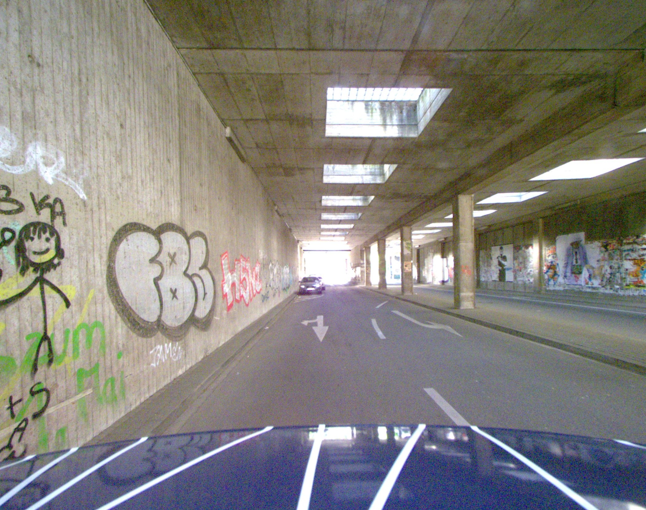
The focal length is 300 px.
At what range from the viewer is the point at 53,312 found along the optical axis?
234 cm

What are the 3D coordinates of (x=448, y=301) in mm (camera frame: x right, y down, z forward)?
(6384, 2435, 15033)

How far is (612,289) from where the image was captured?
13530 mm

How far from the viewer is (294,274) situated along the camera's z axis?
24677 millimetres

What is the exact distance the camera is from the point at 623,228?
1312 centimetres

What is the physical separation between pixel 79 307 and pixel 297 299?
56.2 feet

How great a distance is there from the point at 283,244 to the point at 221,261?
11.1m

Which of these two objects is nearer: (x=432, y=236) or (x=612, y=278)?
(x=612, y=278)

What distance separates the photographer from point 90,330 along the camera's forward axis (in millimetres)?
2705

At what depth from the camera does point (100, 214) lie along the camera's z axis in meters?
2.94

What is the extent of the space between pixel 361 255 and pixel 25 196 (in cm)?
3393

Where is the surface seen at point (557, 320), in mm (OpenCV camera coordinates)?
(7254, 2038, 9094)

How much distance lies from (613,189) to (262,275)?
15.3 meters

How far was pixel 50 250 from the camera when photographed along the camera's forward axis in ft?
7.75

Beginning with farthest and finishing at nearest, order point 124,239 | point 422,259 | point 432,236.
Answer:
point 422,259 > point 432,236 > point 124,239

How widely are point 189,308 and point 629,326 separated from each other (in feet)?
36.8

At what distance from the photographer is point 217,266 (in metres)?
6.17

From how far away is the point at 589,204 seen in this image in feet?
47.8

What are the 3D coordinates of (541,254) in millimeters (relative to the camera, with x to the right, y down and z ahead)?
(12964, 7, 17710)

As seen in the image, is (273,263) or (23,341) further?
(273,263)

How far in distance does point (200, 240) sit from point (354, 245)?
30.5 m

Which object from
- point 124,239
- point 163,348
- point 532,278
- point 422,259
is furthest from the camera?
point 422,259

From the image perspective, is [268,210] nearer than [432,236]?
Yes
